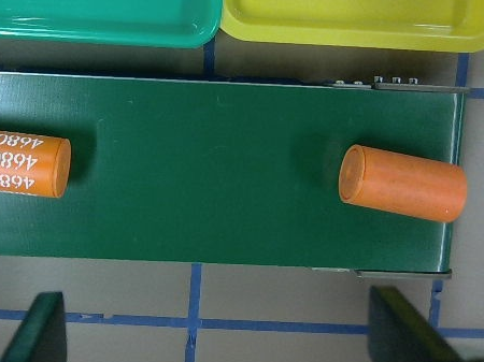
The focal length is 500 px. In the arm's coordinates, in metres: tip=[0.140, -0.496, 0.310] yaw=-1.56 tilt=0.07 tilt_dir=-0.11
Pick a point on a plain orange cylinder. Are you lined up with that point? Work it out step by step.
Plain orange cylinder: at (381, 179)
Where the gripper would land: (189, 178)
Offset right in the picture ≈ 0.145 m
Offset up in the picture ≈ -0.001 m
Picture right, in the arm's axes = (cos(yaw), sin(yaw)) = (cos(-1.56), sin(-1.56)) = (0.011, -1.000)
Picture up, in the arm's axes = (-sin(yaw), cos(yaw)) = (1.000, 0.011)
Move = offset right · picture right + offset up · picture up = 0.145 · (0.011, -1.000) + (-0.001) · (1.000, 0.011) = (0.001, -0.145) m
Target = tip + move = (0.140, -0.496) + (0.001, -0.145) = (0.141, -0.641) m
Distance to move = √(0.001² + (-0.145)²) = 0.145 m
Lined up (within 0.02 m)? 0.145 ≥ 0.02, so no
